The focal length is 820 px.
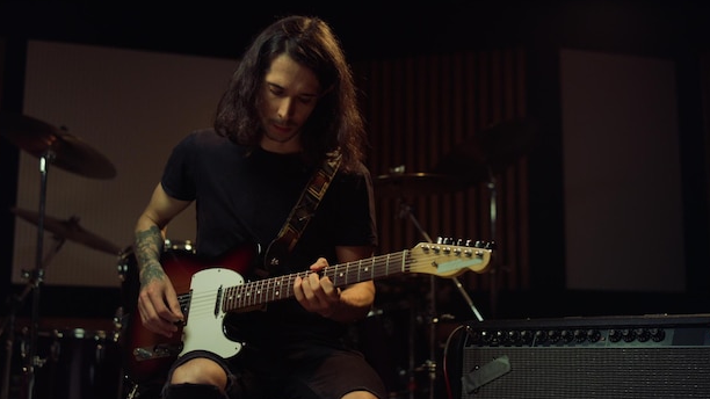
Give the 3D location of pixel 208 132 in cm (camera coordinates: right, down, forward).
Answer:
(-55, -25, 308)

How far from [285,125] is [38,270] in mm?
2311

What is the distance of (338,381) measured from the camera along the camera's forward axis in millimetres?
2460

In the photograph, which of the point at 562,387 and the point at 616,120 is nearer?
the point at 562,387

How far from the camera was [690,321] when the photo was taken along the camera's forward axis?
7.03 feet

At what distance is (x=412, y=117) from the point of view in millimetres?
6962

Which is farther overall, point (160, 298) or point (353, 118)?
point (353, 118)

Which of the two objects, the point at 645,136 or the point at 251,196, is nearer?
the point at 251,196

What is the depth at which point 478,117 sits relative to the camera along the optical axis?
22.5 ft

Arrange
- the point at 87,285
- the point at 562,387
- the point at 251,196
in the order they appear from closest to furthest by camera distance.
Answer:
the point at 562,387 < the point at 251,196 < the point at 87,285

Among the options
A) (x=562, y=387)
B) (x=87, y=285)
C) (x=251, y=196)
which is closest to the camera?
(x=562, y=387)

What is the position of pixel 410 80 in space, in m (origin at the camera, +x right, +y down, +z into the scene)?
(0.47, -1.01, 6.95)

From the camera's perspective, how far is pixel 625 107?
21.7 feet

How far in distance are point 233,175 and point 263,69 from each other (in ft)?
1.32

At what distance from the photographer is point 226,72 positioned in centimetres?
656

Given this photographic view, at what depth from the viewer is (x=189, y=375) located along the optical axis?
7.69 feet

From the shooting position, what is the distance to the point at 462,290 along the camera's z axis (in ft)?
13.2

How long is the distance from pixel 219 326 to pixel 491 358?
85cm

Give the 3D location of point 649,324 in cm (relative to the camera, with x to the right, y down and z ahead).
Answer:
(80, 34, 221)

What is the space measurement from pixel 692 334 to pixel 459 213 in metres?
4.68

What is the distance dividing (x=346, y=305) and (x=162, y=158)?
4.09 metres

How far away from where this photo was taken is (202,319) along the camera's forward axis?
260 centimetres

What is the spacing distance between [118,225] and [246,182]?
3688mm
